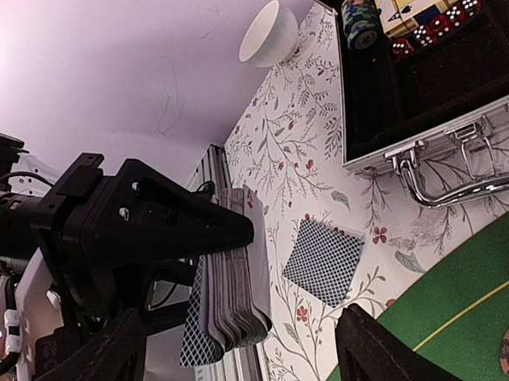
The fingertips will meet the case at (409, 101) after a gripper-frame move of 13 cm right, 6 cm up and 14 cm forward.
